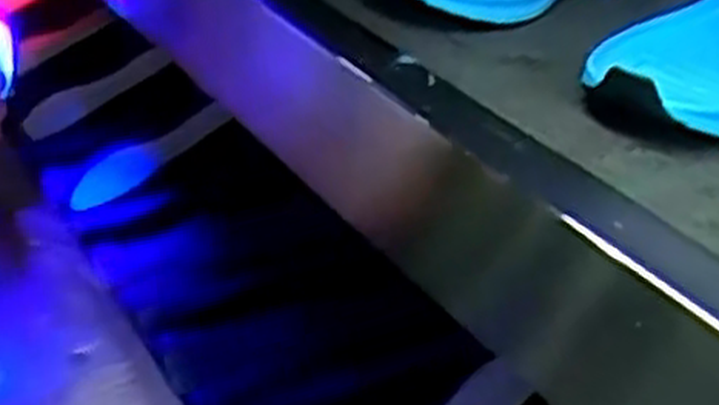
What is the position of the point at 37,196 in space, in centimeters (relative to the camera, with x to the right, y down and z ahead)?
(-37.9, -0.7, 122.9)

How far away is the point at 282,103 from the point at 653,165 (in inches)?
14.14

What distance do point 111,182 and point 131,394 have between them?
43.9cm

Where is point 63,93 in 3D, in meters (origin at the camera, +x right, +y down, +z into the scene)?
(-0.445, -0.164, 1.563)

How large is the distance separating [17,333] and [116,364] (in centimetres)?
12.3

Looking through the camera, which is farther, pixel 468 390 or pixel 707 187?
pixel 468 390

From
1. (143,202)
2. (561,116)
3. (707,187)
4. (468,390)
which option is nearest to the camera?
(707,187)

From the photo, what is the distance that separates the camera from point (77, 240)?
124.4 cm

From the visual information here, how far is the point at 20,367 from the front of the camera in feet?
3.39

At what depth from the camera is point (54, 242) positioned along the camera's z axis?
1.23 metres

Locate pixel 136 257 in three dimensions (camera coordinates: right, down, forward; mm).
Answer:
(-262, 65, 1234)

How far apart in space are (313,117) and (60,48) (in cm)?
100.2

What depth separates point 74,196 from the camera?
1.32 m

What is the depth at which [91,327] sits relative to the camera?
3.462 ft

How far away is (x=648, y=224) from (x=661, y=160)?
0.09 meters

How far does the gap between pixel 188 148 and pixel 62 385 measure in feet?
1.47

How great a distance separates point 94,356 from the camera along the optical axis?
3.405ft

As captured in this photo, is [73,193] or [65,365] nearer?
[65,365]

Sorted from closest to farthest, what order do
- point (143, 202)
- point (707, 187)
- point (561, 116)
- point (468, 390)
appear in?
point (707, 187), point (561, 116), point (468, 390), point (143, 202)

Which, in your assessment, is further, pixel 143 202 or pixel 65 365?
pixel 143 202

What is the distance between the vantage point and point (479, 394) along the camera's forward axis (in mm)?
952

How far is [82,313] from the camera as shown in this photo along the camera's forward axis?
108.5 cm

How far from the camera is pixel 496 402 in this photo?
3.096 ft
